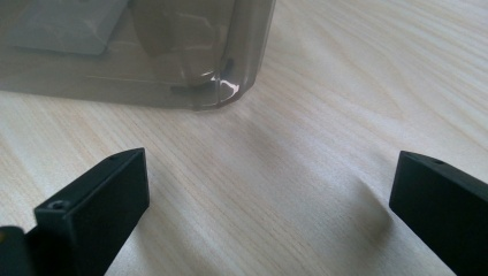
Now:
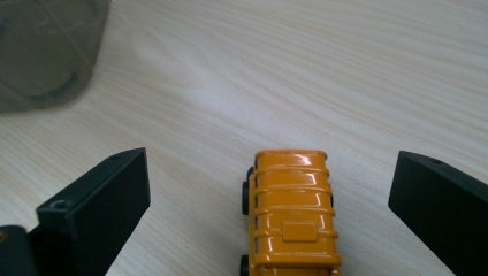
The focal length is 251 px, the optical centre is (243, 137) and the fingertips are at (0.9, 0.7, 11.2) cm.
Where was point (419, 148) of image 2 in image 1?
out of view
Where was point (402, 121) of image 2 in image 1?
out of view
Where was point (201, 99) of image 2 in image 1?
[403, 135]
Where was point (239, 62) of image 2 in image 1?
[448, 90]
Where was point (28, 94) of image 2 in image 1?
[169, 83]
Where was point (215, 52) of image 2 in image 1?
[412, 69]
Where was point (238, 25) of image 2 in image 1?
[438, 36]
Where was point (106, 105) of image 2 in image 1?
[271, 117]
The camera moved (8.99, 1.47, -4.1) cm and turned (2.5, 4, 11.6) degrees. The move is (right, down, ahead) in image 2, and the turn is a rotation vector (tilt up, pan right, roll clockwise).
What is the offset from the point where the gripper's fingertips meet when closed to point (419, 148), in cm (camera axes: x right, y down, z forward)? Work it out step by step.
Match in image 1: out of view, so can't triangulate
Depth by eye ≈ 14.2 cm
Right of the camera = (x - centre x) × depth / focal length = (419 - 243) × 14.2 / 251 = 10.0 cm
Down from the camera = (y - centre y) × depth / focal length = (148 - 137) × 14.2 / 251 = 0.6 cm
From the fingertips = (right, down, depth) - fingertips = (10.0, 0.6, 14.2) - (0.9, 0.7, 11.2) = (9.1, -0.1, 3.0) cm
Between the fingers? no
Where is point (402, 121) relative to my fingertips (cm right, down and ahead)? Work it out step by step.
Match in image 1: out of view, so can't triangulate
Depth by eye ≈ 15.0 cm
Right of the camera = (x - centre x) × depth / focal length = (402 - 243) × 15.0 / 251 = 9.5 cm
Down from the camera = (y - centre y) × depth / focal length = (121 - 137) × 15.0 / 251 = -1.0 cm
From the fingertips = (right, down, depth) - fingertips = (9.5, -1.0, 15.0) - (0.9, 0.7, 11.2) = (8.6, -1.7, 3.8) cm
Between the fingers? no
